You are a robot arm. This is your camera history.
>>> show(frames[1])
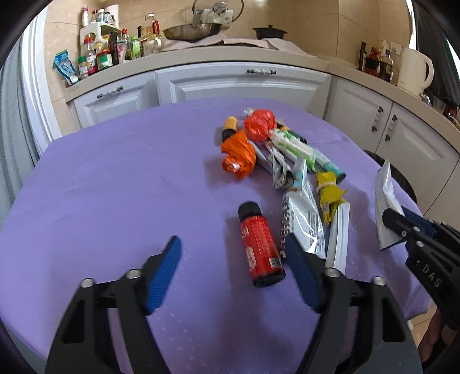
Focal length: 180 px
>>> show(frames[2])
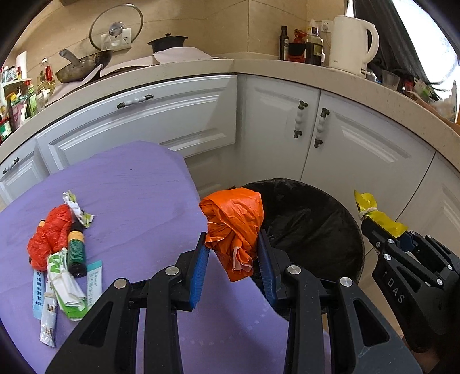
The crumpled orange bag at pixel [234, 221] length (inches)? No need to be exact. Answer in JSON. {"answer_in": 2}
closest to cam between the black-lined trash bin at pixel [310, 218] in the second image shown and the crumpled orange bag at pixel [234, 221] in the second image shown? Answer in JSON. {"answer": "crumpled orange bag"}
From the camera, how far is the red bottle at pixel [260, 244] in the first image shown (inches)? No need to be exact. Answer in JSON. {"answer_in": 5}
